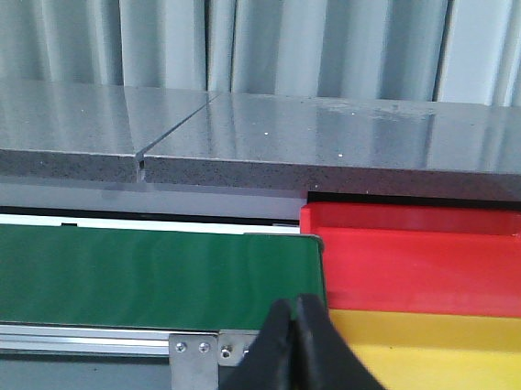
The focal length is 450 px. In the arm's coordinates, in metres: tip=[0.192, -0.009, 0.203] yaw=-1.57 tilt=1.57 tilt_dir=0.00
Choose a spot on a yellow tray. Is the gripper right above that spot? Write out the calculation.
Yellow tray: pixel (482, 377)
Spot straight below the gripper: below the picture
Gap right in the picture ≈ 0.154 m
Gap up in the picture ≈ 0.200 m
Picture right, in the arm's axes = (cos(yaw), sin(yaw)) = (cos(-1.57), sin(-1.57)) = (0.001, -1.000)
Picture up, in the arm's axes = (-sin(yaw), cos(yaw)) = (1.000, 0.001)
Move = gap right × picture right + gap up × picture up = 0.154 × (0.001, -1.000) + 0.200 × (1.000, 0.001) = (0.200, -0.154) m
New position = tip + move = (0.192, -0.009) + (0.200, -0.154) = (0.392, -0.163) m
Length of the move = √(0.200² + (-0.154)²) = 0.252 m
Lined up (within 0.02 m)? 0.252 ≥ 0.02, so no
